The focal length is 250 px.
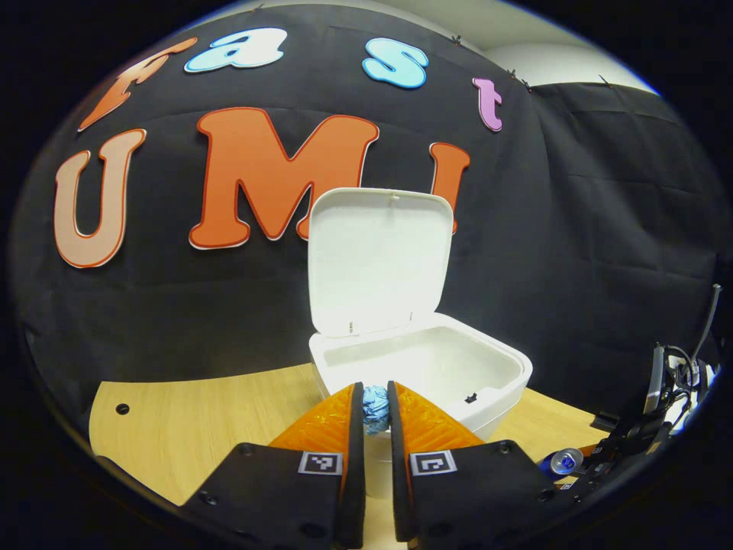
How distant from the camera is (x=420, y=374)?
1.280ft

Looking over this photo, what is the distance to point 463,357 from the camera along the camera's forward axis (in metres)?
0.312

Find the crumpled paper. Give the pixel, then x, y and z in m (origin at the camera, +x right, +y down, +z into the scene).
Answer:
(375, 406), at (0.005, 0.086, 0.120)

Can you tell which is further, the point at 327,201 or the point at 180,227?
the point at 180,227

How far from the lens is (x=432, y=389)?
1.197 feet

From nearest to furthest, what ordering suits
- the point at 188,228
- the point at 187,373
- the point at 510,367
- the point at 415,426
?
the point at 415,426
the point at 510,367
the point at 188,228
the point at 187,373

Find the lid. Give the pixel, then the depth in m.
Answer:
[381, 256], 0.301 m

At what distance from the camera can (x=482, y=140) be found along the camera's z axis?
0.603 m

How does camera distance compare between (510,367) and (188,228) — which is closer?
(510,367)

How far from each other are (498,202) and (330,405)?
2.709ft

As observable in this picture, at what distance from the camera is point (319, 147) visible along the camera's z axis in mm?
425

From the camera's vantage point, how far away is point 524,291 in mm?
716

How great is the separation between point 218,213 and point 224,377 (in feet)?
1.550

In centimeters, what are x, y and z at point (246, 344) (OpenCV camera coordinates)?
(-28.9, 18.7, 50.8)

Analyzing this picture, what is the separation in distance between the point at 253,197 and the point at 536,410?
33.12 inches

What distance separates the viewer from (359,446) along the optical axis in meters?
0.073

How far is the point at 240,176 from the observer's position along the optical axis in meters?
0.378

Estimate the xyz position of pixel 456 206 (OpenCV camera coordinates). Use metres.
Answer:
(0.259, -0.224, 0.636)

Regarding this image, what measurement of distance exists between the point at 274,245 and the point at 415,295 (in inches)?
12.00
